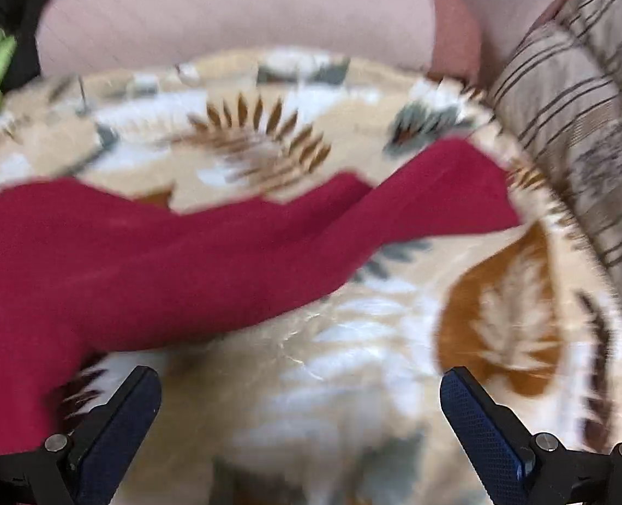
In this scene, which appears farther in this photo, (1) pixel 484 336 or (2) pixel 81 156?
(2) pixel 81 156

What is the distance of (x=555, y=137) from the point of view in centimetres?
30.6

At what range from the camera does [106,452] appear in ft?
0.210

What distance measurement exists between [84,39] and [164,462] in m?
0.552

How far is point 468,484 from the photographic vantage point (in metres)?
0.124

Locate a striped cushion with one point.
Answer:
(621, 161)

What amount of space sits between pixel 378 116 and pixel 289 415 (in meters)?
0.319

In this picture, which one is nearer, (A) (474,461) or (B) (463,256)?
(A) (474,461)

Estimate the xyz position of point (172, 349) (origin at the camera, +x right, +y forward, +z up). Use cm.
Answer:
(-7.8, 17.2, -5.4)

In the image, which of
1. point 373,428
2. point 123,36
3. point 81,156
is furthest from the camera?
point 123,36

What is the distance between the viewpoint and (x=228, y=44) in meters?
0.380

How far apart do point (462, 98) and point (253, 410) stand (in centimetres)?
46.5

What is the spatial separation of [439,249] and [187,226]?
0.177 m

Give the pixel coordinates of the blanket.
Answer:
(348, 379)

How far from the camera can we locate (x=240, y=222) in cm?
19.9

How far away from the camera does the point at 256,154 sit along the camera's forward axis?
0.967 ft

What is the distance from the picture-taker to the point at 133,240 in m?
0.204

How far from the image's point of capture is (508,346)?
0.174 meters

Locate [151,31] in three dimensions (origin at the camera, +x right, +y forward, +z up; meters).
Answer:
(-0.218, 0.360, 0.318)
